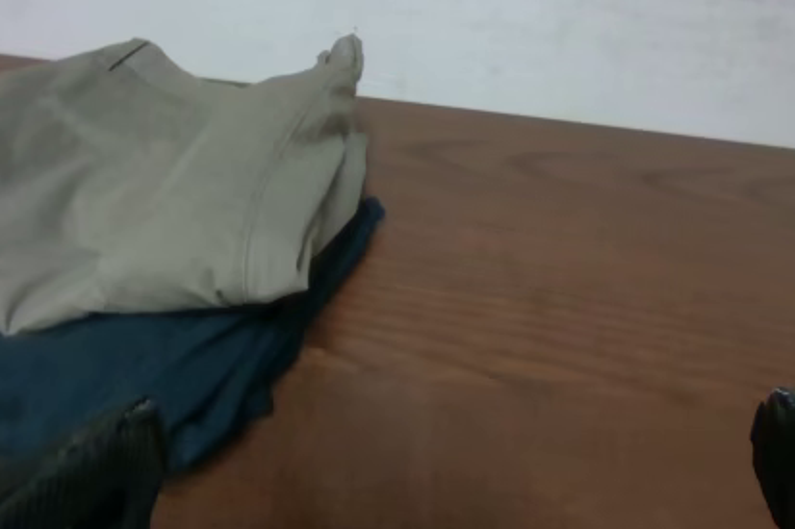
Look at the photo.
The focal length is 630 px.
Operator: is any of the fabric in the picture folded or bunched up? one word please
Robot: yes
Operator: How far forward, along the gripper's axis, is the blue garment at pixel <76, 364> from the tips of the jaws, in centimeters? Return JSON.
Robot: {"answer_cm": 12.3}
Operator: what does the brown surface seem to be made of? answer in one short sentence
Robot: it looks like wood, or something with a wood-grain finish.
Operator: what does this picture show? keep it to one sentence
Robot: a couple of pieces of fabric, one light greyish-beige and one dark blue, piled on the left of a brown surface, with black gripper tips at the edges and a pale area behind.
